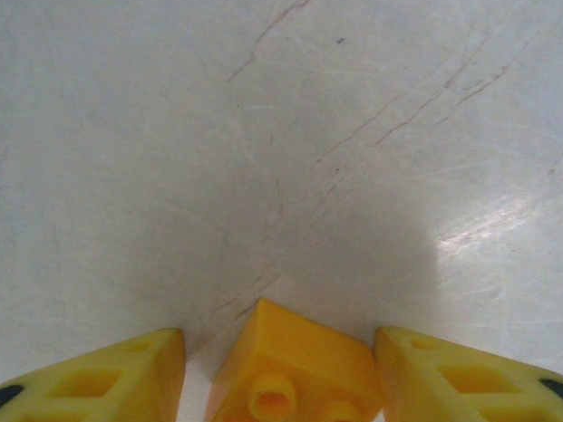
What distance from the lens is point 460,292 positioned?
3.47 inches

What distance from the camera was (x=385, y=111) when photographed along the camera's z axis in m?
0.075

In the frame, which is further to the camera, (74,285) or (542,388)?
(74,285)

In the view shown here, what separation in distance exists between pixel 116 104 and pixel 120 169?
0.046ft

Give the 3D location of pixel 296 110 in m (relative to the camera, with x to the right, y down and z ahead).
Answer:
(0.003, -0.021, 0.075)

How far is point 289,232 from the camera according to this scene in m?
0.083

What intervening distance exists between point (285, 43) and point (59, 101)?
0.161 feet

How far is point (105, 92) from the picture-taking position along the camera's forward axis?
7.4 centimetres

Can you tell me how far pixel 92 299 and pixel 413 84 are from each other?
0.091m

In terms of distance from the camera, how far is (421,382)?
6.4 centimetres

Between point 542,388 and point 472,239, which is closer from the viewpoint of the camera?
point 542,388

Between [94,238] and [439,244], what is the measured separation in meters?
0.082

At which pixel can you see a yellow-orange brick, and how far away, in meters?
(295, 375), 0.075 meters

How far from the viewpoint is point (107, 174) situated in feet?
0.259

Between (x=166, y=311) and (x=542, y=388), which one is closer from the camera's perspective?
(x=542, y=388)

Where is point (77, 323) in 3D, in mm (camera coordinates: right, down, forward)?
(-53, 29, 91)

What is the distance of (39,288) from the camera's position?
88 millimetres

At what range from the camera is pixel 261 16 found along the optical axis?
69 millimetres
